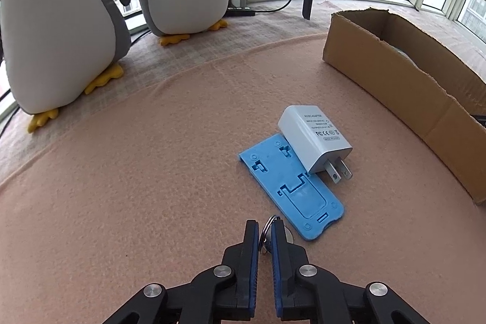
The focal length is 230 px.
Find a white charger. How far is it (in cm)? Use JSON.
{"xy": [315, 139], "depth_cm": 14.0}
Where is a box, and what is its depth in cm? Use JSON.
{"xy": [417, 97], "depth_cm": 16.6}
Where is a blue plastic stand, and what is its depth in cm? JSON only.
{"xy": [291, 185], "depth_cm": 14.7}
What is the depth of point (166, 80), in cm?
20.3
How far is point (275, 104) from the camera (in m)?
0.19
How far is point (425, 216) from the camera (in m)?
0.15
